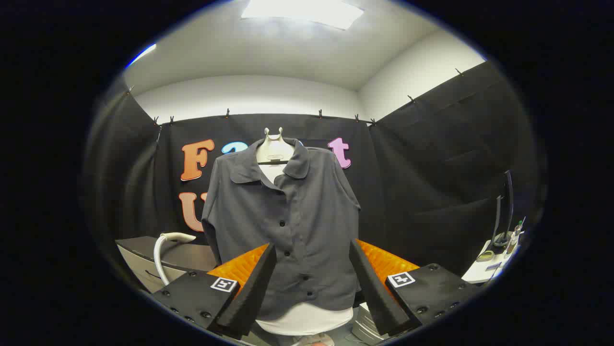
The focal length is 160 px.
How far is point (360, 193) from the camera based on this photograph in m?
1.21

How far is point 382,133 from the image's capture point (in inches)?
54.15

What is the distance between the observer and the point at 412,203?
3.406ft

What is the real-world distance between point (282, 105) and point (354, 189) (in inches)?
55.64

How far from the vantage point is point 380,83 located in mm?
1799

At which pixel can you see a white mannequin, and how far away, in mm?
[274,146], 505 mm

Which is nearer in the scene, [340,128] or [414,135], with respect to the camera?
[414,135]

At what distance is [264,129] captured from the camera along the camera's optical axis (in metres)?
1.15

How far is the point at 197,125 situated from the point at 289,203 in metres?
1.24

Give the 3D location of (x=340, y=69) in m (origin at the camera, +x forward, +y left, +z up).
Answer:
(1.821, -0.465, 1.943)

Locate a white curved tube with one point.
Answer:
[158, 253]

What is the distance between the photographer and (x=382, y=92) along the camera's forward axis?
1.82 metres

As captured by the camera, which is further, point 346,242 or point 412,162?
point 412,162

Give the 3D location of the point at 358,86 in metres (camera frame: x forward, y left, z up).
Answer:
(2.216, -0.843, 1.876)

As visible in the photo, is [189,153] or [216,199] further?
[189,153]

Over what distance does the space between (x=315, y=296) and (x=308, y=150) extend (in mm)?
538

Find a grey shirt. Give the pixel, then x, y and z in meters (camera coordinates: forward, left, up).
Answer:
(288, 230), at (0.401, 0.060, -0.160)

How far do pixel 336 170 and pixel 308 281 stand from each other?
1.315 ft

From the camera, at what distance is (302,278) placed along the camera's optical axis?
14.12 inches

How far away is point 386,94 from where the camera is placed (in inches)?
68.76
